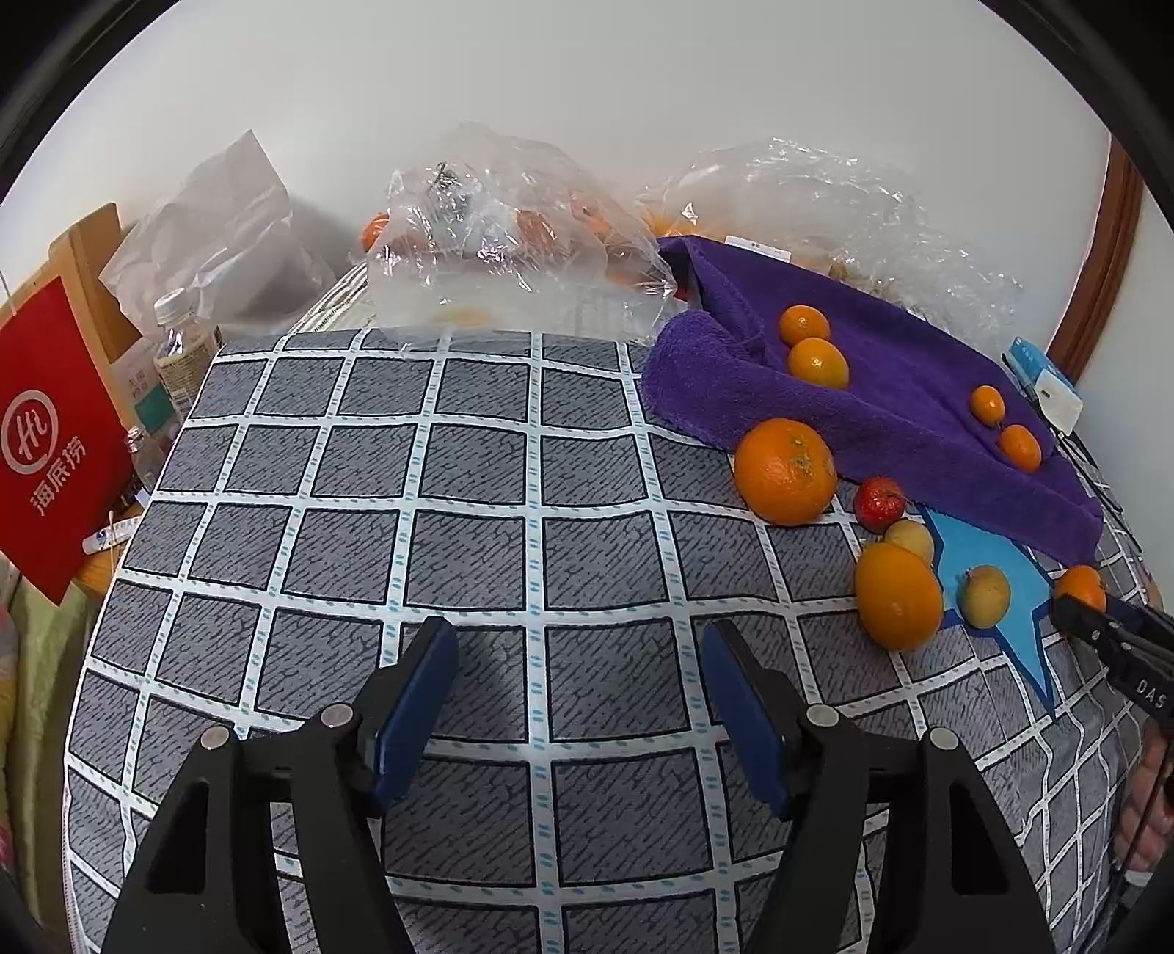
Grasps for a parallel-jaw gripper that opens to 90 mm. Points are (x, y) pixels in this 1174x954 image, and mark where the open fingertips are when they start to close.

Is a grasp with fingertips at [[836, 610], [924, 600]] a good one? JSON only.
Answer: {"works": true}

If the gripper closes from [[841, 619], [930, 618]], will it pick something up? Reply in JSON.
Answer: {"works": true}

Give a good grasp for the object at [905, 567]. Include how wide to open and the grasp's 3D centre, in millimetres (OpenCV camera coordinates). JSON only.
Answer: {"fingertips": [[825, 546], [936, 664]], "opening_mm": 65, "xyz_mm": [109, 35, 132]}

